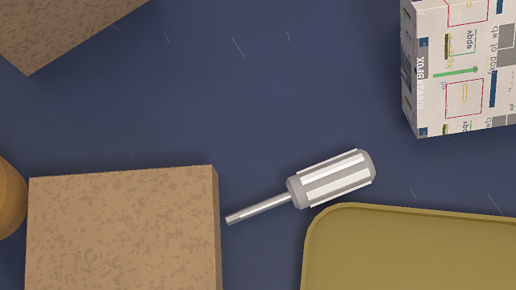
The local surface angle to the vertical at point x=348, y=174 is 83 degrees.
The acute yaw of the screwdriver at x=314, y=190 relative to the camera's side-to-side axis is 21 degrees.
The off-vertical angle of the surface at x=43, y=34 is 0 degrees.
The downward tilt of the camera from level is 74 degrees.
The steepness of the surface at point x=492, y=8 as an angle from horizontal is 49 degrees.
